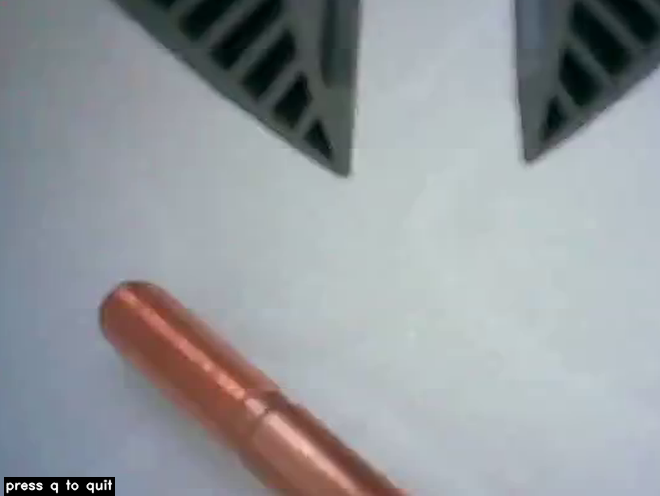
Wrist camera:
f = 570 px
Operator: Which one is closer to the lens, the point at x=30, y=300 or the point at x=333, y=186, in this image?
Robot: the point at x=333, y=186
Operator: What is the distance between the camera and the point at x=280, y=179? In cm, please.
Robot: 16.1 centimeters
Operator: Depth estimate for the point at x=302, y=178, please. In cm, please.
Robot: 16.0 centimeters
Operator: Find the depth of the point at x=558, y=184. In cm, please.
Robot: 15.5 centimeters
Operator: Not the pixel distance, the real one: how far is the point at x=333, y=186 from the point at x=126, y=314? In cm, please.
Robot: 7.4 centimeters
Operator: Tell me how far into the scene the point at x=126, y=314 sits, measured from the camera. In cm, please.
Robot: 17.0 centimeters
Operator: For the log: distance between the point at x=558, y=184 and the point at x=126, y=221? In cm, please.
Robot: 12.4 centimeters
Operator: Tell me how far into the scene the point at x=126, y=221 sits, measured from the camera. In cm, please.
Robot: 17.1 centimeters
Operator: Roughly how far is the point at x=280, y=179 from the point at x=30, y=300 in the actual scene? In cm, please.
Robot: 9.9 centimeters
